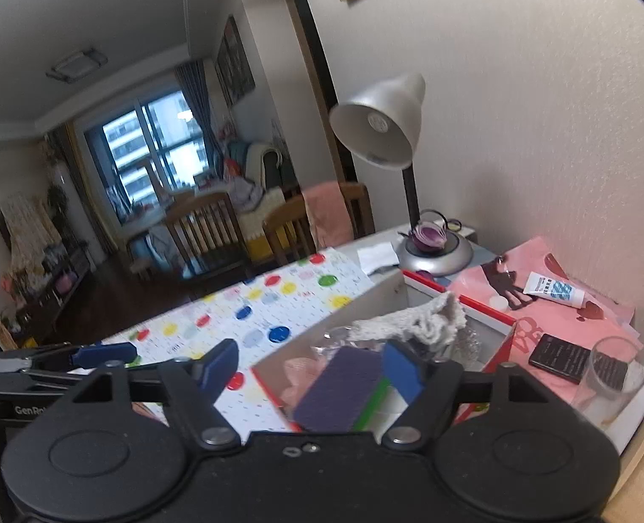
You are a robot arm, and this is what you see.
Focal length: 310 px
I want to know how far the surface at (228, 108) is from the camera.
4.12 m
I want to know how far the surface at (319, 247) is from the camera.
1.28 m
I want to know how far the surface at (172, 406) is from the camera.
0.06 m
I want to know how far the surface at (182, 40) is from the camera.
3.11 m
I want to know how far the surface at (240, 168) is from the camera.
3.08 m
